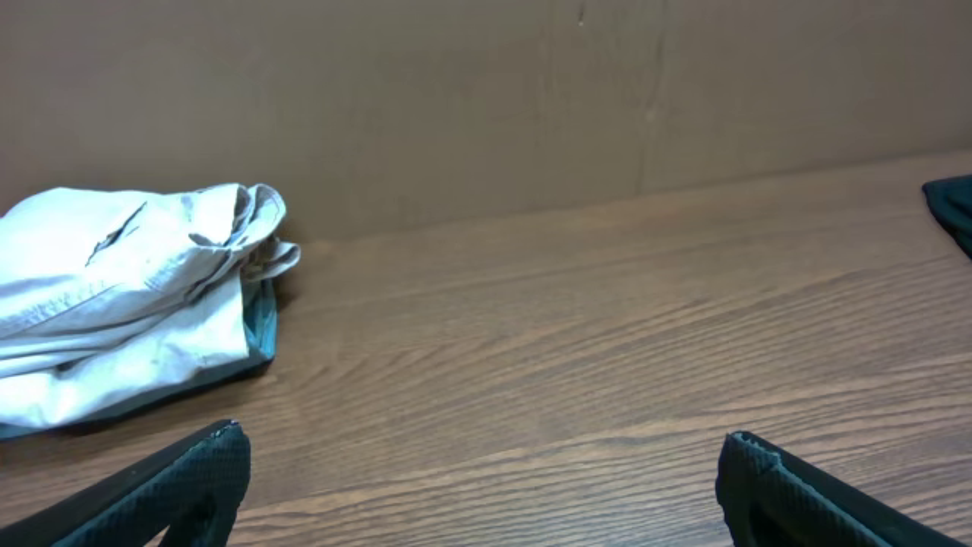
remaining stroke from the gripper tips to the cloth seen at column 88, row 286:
20.4 centimetres
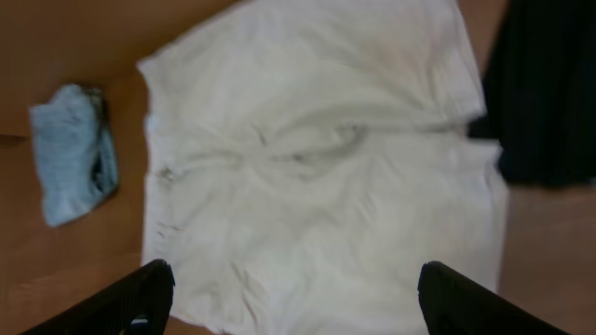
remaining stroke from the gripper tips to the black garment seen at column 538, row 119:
20.4 centimetres
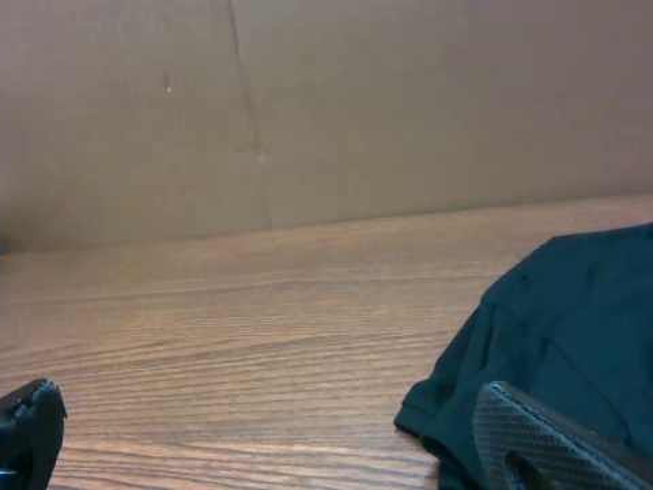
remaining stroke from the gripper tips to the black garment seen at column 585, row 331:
19.0 centimetres
